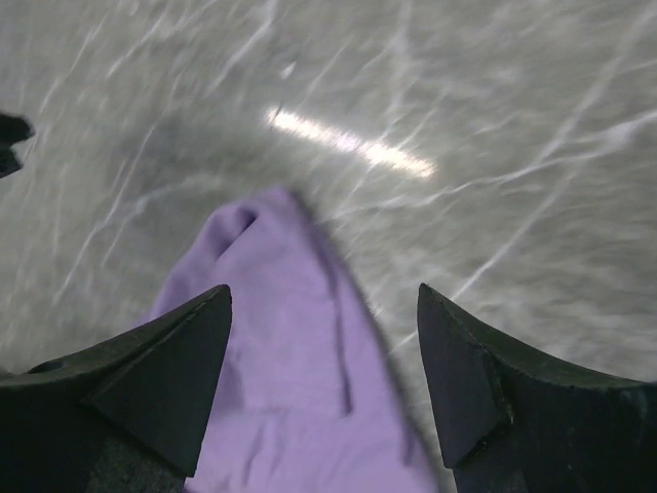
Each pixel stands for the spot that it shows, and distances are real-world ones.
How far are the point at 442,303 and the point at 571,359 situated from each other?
0.616 ft

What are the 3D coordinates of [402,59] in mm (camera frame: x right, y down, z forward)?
(47, -131, 283)

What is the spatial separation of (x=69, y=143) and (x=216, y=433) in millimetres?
323

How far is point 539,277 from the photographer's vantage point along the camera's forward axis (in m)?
0.26

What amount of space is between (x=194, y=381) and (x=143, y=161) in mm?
320

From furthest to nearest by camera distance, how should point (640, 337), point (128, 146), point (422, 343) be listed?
point (128, 146) > point (640, 337) > point (422, 343)

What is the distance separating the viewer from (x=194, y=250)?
1.036 ft

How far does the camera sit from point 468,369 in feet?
0.29

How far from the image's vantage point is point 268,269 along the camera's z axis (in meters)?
0.32

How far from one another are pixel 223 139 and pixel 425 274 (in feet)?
0.66

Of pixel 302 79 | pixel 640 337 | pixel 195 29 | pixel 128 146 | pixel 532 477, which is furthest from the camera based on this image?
pixel 128 146

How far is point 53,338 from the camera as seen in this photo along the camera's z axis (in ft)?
1.42

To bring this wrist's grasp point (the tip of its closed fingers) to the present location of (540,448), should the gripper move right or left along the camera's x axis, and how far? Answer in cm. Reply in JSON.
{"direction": "right", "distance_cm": 3.6}

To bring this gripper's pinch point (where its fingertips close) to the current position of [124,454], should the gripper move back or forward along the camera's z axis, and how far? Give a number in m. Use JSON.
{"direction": "back", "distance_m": 0.073}

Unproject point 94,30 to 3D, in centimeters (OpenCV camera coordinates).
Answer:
(-23.5, -20.8, 38.8)

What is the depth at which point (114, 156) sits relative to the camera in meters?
0.39

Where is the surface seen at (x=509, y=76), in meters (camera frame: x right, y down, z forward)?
(0.112, -0.109, 0.259)

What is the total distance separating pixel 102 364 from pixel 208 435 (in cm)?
32.1

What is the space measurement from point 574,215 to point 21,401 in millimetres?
277

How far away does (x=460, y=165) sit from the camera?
27.4 centimetres

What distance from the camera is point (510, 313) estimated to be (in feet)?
0.88

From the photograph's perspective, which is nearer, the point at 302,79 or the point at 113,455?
the point at 113,455

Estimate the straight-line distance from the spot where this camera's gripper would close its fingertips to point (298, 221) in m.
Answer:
0.16

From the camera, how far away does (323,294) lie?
0.992ft

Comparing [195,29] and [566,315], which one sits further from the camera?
[195,29]

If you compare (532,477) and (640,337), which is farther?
(640,337)

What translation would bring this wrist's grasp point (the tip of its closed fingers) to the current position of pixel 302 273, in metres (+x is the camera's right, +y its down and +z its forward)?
(-0.021, 0.004, 0.161)
